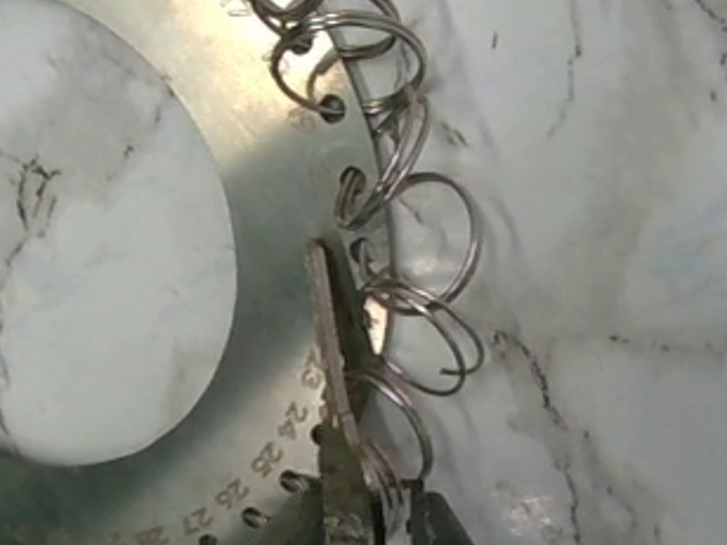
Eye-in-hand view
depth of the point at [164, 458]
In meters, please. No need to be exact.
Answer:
0.18 meters
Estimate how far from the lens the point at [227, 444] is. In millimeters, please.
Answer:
172 millimeters
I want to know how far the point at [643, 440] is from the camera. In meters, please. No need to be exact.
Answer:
0.15 meters
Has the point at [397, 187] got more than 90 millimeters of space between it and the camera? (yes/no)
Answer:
Yes
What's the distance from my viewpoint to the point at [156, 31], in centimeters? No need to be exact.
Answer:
16 centimeters
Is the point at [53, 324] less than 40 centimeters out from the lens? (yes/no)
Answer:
Yes
